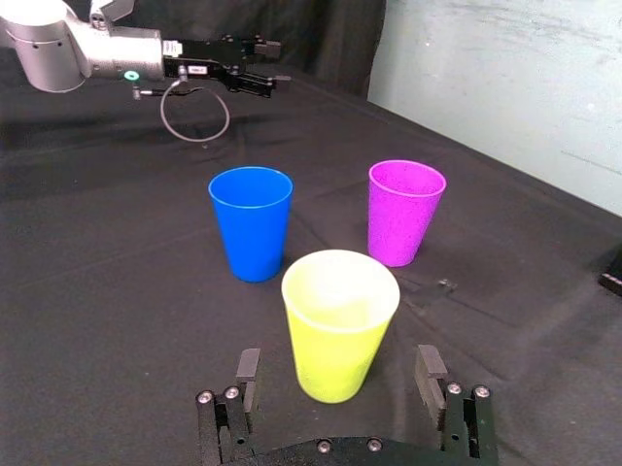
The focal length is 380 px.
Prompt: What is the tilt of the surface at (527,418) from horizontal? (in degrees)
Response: 0

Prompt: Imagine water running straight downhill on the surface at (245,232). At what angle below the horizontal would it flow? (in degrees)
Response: 81

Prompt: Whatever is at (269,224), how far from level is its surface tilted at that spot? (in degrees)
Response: 82

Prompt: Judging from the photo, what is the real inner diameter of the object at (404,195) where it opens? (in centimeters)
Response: 6

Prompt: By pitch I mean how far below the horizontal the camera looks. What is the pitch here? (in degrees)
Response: 36

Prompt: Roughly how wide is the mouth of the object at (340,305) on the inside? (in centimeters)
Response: 6

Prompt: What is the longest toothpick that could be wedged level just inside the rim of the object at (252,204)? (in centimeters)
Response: 6

